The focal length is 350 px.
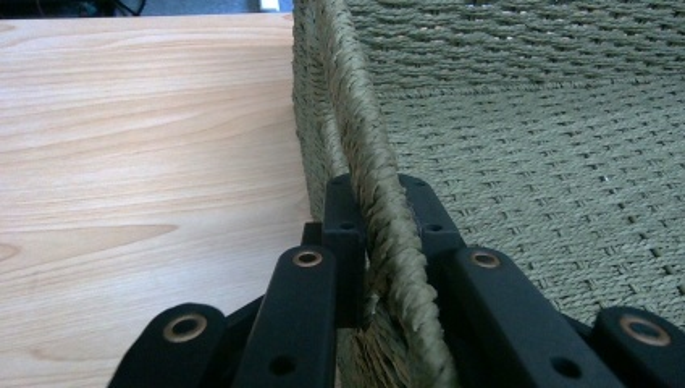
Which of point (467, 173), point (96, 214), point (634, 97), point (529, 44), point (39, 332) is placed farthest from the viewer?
point (634, 97)

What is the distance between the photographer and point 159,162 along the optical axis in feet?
0.666

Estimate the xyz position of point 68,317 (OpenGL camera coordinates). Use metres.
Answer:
(-0.122, -0.055, -0.154)

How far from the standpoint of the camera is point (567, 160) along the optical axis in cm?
22.8

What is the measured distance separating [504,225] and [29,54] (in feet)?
1.096

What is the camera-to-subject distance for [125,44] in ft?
0.851

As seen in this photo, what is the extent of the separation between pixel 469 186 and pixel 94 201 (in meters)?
0.209

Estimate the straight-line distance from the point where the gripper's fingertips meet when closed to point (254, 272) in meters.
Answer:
0.085

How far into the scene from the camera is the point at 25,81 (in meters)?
0.230

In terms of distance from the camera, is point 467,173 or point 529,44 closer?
point 467,173

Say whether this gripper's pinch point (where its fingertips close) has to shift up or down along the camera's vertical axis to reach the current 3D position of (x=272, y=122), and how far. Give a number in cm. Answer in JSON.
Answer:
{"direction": "up", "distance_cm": 5.4}

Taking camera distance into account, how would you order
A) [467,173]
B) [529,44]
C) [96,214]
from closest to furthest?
[96,214] → [467,173] → [529,44]

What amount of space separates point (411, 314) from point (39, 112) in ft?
0.862

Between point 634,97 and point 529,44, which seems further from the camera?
point 634,97

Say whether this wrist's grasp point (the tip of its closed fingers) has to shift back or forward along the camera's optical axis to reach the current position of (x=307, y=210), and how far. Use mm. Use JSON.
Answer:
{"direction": "forward", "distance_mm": 80}

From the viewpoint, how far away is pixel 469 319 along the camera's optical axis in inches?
2.38

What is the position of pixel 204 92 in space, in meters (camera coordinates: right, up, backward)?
(-0.094, 0.069, -0.237)

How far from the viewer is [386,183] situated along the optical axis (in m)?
0.082

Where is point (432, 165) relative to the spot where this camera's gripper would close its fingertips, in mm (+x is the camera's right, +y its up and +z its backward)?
(45, 25, -101)

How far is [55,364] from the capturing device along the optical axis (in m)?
0.145

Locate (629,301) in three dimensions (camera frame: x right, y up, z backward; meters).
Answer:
(0.147, -0.055, -0.178)

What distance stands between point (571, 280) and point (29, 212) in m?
0.283

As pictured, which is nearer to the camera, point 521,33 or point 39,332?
point 39,332

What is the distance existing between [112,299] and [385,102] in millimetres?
192

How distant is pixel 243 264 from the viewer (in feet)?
0.572

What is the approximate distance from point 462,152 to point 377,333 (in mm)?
168

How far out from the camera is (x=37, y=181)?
0.190 meters
